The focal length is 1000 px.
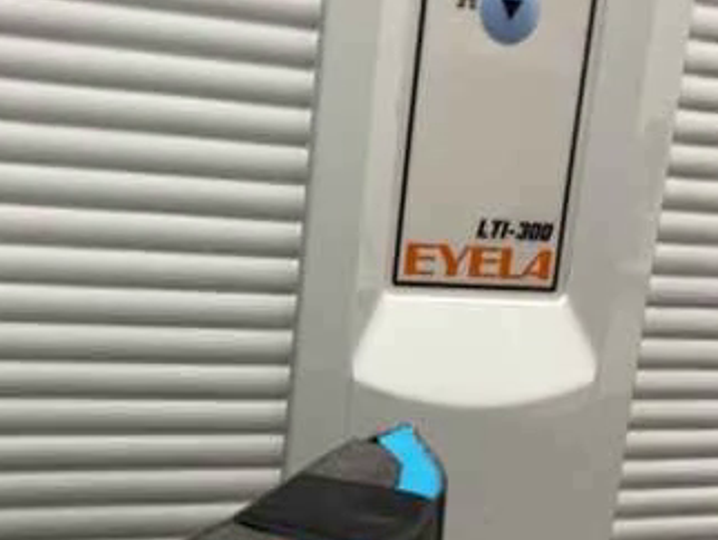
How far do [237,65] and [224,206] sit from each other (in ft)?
0.086

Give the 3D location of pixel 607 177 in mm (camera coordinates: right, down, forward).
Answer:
(53, -20, 224)

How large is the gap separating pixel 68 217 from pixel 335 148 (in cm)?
5.4

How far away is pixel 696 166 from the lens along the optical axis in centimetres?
23.3

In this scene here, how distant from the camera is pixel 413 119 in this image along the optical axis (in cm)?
20.7

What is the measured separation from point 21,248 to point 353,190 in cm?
6.5

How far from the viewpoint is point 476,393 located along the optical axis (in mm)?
218

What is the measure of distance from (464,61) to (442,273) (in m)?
0.043

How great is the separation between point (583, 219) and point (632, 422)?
50mm

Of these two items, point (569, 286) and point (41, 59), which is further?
point (569, 286)

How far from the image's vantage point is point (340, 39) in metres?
0.196

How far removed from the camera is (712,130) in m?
0.233

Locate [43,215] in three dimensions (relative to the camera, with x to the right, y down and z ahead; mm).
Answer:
(-58, -10, 181)

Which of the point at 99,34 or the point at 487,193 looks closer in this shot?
the point at 99,34

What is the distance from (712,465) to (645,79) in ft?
0.308

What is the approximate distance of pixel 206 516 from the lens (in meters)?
0.200

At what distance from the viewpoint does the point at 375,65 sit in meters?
0.201

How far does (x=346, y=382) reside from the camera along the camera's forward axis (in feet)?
0.677

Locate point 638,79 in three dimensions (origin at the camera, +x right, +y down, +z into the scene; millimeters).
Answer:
(59, -40, 223)

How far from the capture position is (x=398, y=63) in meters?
0.203

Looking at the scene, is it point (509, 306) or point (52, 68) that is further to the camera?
point (509, 306)
